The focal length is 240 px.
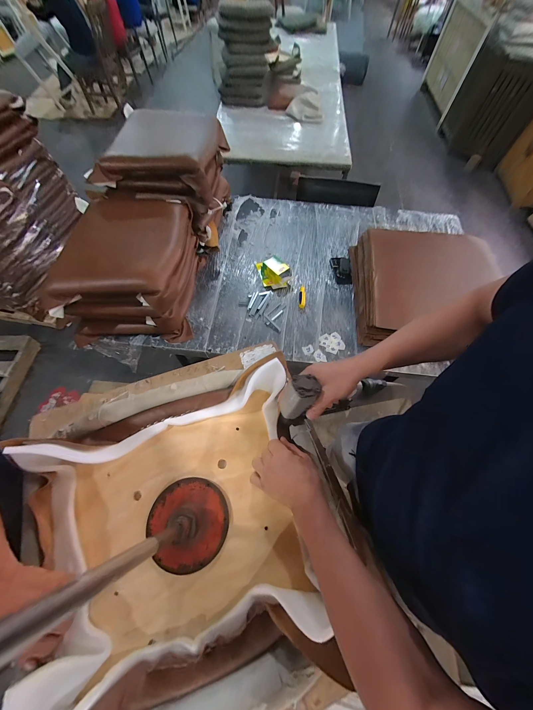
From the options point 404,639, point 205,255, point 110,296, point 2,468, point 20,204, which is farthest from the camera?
point 20,204

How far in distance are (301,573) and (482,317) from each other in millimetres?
517

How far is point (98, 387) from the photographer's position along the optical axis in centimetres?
157.4

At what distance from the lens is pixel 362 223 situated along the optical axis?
1358 millimetres

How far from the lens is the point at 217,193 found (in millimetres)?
1302

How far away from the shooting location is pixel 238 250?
1.27 metres

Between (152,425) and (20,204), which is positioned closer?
(152,425)

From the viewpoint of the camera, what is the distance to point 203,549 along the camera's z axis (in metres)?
0.43

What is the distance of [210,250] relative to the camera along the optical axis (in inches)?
48.33

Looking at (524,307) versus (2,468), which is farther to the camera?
(2,468)

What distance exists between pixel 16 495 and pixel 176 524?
345 millimetres

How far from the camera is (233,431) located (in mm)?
530

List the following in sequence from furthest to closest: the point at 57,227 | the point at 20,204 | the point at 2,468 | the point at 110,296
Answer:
1. the point at 57,227
2. the point at 20,204
3. the point at 110,296
4. the point at 2,468

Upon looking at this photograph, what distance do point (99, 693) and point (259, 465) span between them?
0.36 m

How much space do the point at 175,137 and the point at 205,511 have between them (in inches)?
57.69

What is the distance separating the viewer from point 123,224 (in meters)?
0.83

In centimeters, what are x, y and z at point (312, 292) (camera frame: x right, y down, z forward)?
(21.9, -29.4, 114.6)

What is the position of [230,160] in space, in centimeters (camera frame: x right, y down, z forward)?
(-28.1, -151.5, 189.4)

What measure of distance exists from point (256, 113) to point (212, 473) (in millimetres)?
2802

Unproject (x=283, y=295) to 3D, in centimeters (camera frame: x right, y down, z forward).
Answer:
(7.9, -27.8, 113.6)

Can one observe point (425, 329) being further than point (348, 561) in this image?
Yes

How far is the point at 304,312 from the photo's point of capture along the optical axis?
1.10 m

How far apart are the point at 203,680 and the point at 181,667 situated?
3.8 centimetres
